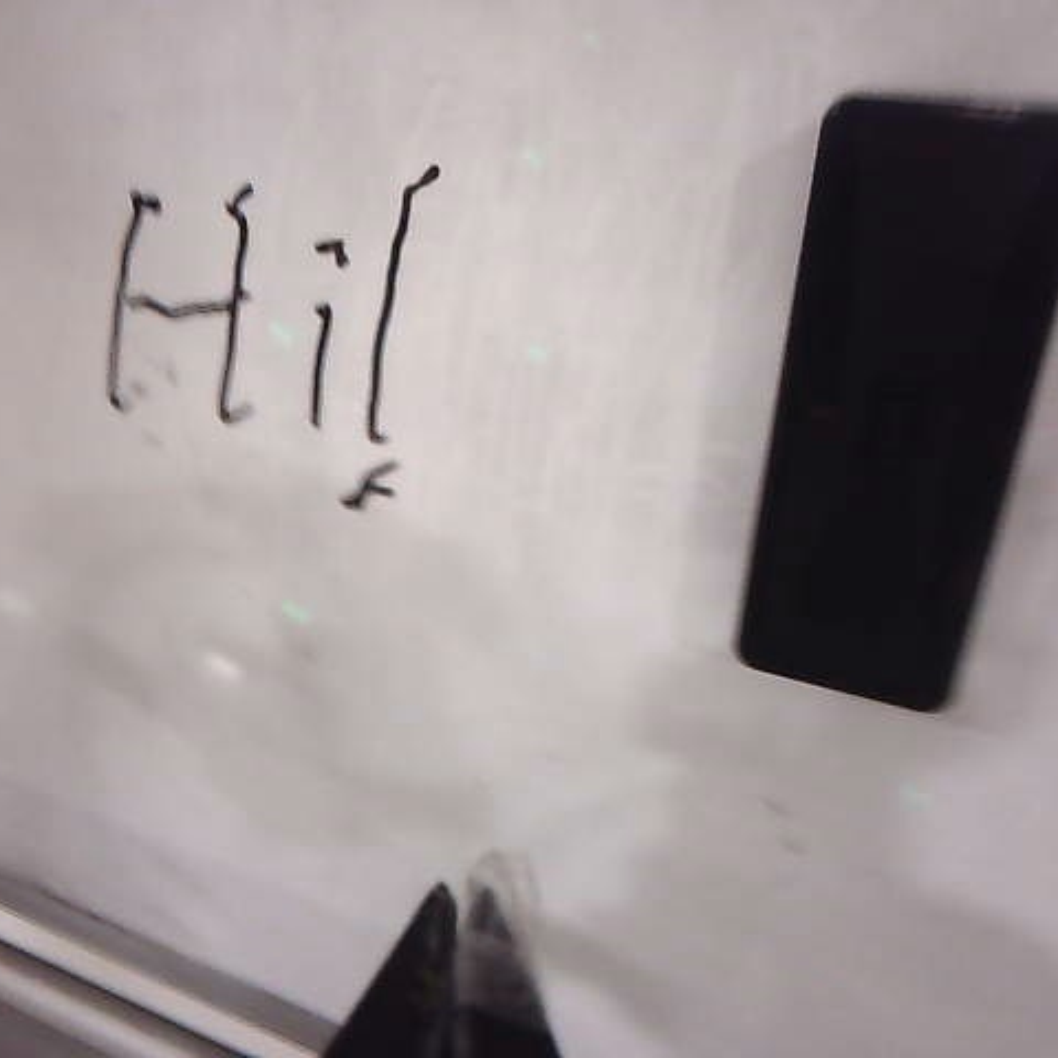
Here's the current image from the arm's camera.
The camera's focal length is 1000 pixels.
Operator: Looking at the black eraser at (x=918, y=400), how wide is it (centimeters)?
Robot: 5.1 centimeters
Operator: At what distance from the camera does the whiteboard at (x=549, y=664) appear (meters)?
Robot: 0.287 meters
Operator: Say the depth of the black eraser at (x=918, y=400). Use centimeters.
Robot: 20.4 centimeters
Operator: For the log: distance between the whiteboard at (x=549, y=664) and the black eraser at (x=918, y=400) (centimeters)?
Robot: 12.9 centimeters
